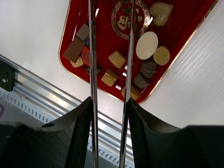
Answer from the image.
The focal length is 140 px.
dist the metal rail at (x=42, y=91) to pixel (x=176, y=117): 0.288 m.
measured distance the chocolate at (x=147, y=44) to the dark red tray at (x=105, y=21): 0.073 m.
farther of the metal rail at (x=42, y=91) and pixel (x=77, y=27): The metal rail at (x=42, y=91).
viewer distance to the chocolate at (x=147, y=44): 0.184 m.
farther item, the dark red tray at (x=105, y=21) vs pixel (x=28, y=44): Pixel (x=28, y=44).
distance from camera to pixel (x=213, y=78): 0.198 m.
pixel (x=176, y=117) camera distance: 0.244 m.
